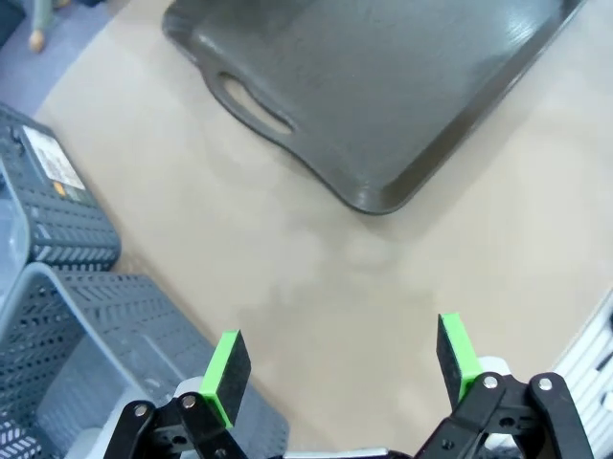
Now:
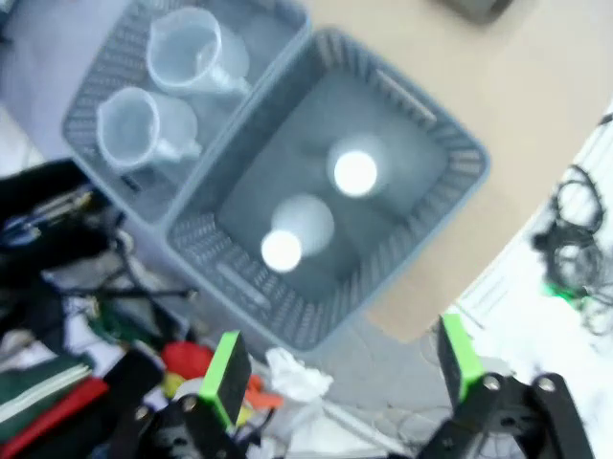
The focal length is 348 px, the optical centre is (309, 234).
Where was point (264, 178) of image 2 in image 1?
[70, 395]
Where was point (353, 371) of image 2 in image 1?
out of view
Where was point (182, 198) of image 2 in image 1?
out of view
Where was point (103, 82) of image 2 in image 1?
out of view
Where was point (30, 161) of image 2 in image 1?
out of view
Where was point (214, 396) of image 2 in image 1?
on the gripper
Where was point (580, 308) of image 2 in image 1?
out of view
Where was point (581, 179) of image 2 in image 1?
hidden
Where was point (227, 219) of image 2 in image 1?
[44, 421]
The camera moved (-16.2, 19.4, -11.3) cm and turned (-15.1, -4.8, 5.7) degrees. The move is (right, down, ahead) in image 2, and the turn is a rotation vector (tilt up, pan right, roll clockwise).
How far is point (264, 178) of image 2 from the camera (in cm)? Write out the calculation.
Match in image 1: (70, 395)
Lens distortion: too large to triangulate
Depth by eye ≈ 46.2 cm
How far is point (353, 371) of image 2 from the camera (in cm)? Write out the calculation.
Match in image 1: out of view, so can't triangulate
Depth by eye ≈ 148.3 cm
